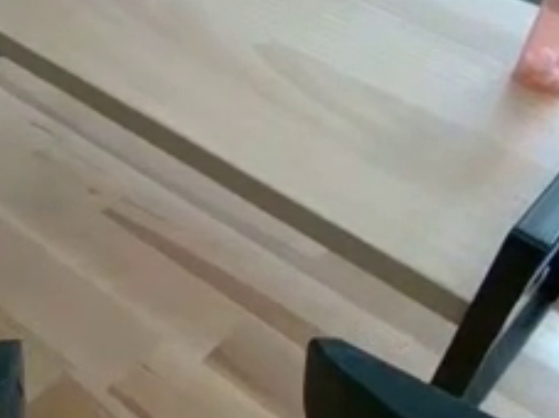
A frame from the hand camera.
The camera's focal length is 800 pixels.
(1) Could you estimate how far pixel (205, 119) is from the camera? (Unit: m)
Solution: As far as I can tell, pixel (205, 119) is 0.310 m from the camera.
(2) Calculate the distance from pixel (185, 409) to pixel (454, 195). (Unit: m)
Solution: Going straight from pixel (185, 409) to pixel (454, 195) covers 0.169 m.
(3) Identify the one closer to the camera: pixel (395, 387) or pixel (232, 92).
Solution: For pixel (395, 387) versus pixel (232, 92), closer to the camera is pixel (395, 387).
(4) what depth is pixel (454, 195) at
(Unit: m)
Solution: From the viewpoint of this photo, pixel (454, 195) is 0.299 m away.
(5) Given pixel (185, 409) and pixel (57, 200), return the one farther from the camera.
Solution: Of pixel (185, 409) and pixel (57, 200), the one with the larger depth is pixel (57, 200).
